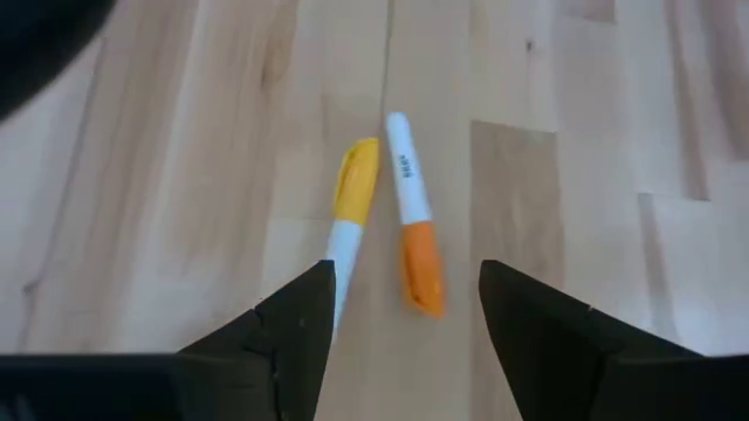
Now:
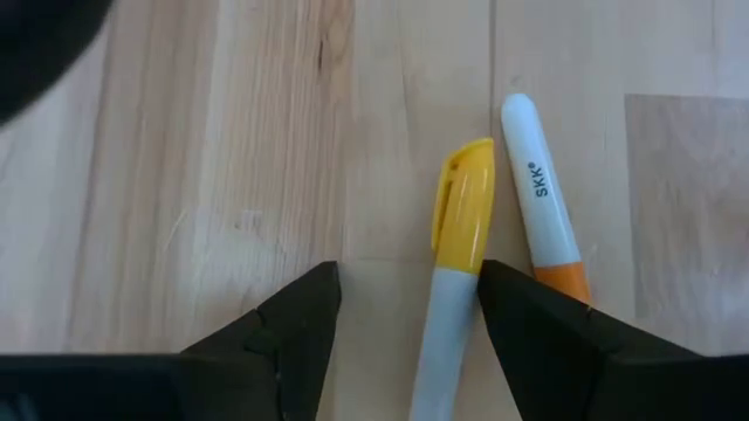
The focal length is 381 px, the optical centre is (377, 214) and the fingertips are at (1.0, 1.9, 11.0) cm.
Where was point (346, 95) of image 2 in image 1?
[280, 107]
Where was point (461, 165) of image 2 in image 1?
[356, 155]
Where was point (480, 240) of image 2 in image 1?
[365, 205]
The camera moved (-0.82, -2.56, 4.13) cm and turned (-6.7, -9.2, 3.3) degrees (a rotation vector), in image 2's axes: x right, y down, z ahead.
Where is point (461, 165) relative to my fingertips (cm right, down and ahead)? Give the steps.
Same point in image 1: (356, 155)
Lens distortion: small
With the camera's turn undone = (356, 155) rotated by (6.7, 9.2, -3.3) degrees = (413, 108)
Disparity in y = 108 − 165 = -57 px
Pixels from centre = 108 − 214 = -106 px
Depth = (focal length × move down − pixels from centre × move ahead) ÷ disparity = (381 × (-2.56) − (-106) × 4.13) ÷ (-57) = (-975.36 − (-437.78)) ÷ (-57) = -537.58 ÷ (-57) = 9.4 cm
Right of the camera = (x − centre x) × depth ÷ focal length = (461 − 377) × 9.4 ÷ 381 = 2.1 cm
Down from the camera = (y − centre y) × depth ÷ focal length = (165 − 214) × 9.4 ÷ 381 = -1.2 cm
Offset = (right, down, depth) − fingertips = (2.1, -1.2, 9.4) − (1.0, 1.9, 11.0) = (1.1, -3.1, -1.6) cm
Between the fingers? no
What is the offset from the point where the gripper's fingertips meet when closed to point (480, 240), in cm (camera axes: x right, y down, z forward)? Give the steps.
Same point in image 1: (365, 205)
Lens distortion: small
With the camera's turn undone = (365, 205) rotated by (6.7, 9.2, -3.3) degrees = (425, 159)
Disparity in y = 159 − 240 = -81 px
Pixels from centre = 159 − 214 = -55 px
Depth = (focal length × move down − pixels from centre × move ahead) ÷ disparity = (381 × (-2.56) − (-55) × 4.13) ÷ (-81) = (-975.36 − (-227.15)) ÷ (-81) = -748.21 ÷ (-81) = 9.2 cm
Right of the camera = (x − centre x) × depth ÷ focal length = (480 − 377) × 9.2 ÷ 381 = 2.5 cm
Down from the camera = (y − centre y) × depth ÷ focal length = (240 − 214) × 9.2 ÷ 381 = 0.6 cm
Offset = (right, down, depth) − fingertips = (2.5, 0.6, 9.2) − (1.0, 1.9, 11.0) = (1.5, -1.3, -1.8) cm
Between the fingers? maybe
